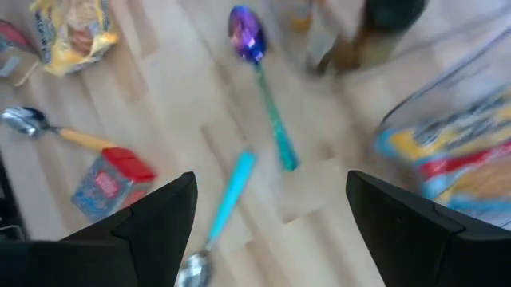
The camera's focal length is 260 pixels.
If this image were rotated 180 degrees, which side of the yellow snack packet @ (75, 29) would the gripper be on, left or right? Format: JSON
Answer: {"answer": "left"}
Should a stitched panorama frame go on the right or left edge to reveal more space on the side of the gripper opposite the yellow snack packet @ (75, 29)? Format: JSON
Answer: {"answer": "right"}
